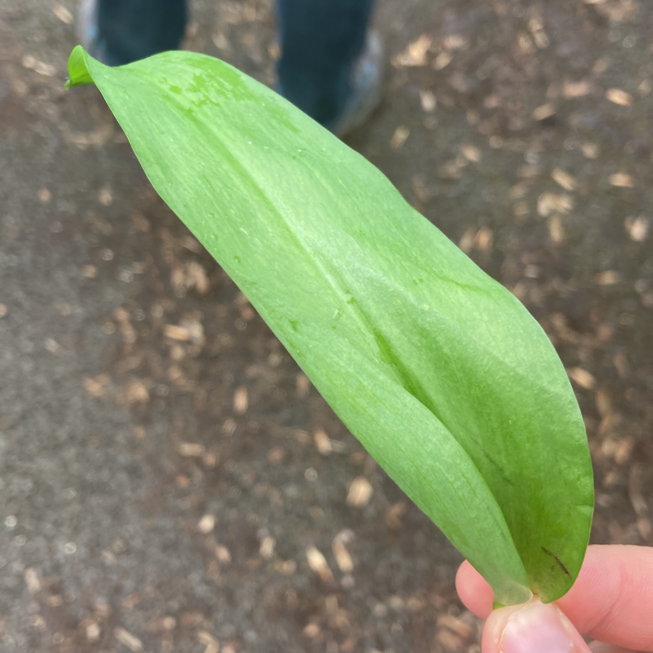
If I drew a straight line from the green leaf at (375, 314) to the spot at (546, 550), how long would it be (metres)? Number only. 0.062
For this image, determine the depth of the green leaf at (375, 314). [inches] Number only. 6.0
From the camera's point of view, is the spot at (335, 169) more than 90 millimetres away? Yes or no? yes
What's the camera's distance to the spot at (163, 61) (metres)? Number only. 0.159
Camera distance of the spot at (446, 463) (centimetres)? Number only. 14.4
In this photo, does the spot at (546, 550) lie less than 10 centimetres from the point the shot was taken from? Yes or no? no
